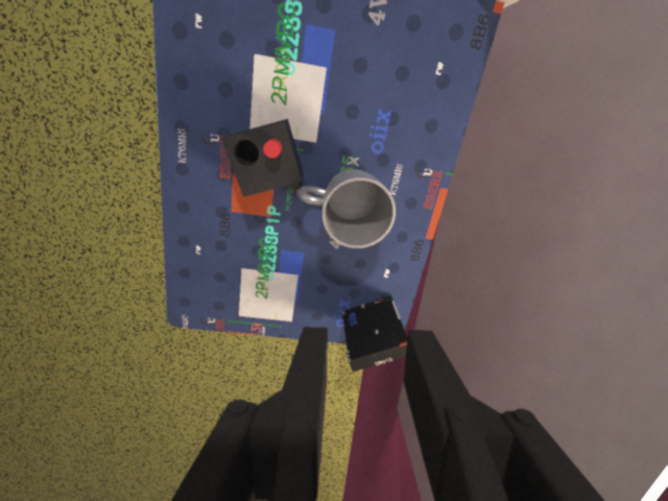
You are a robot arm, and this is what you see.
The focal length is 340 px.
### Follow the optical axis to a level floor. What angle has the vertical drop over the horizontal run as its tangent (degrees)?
around 65°

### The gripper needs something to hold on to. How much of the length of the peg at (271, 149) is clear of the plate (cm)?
around 1.8 cm

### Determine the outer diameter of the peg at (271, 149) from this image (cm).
around 1.7 cm

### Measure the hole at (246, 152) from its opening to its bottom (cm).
around 5.0 cm

